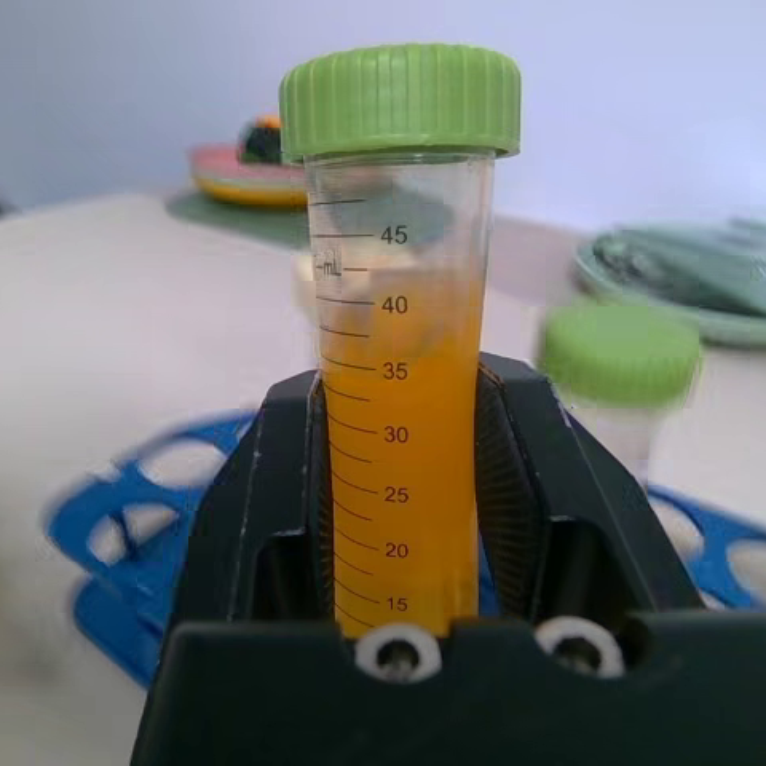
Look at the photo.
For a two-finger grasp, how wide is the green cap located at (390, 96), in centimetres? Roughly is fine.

Maybe 1 centimetre.

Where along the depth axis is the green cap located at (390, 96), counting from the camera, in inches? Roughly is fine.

Depth: 3 inches.

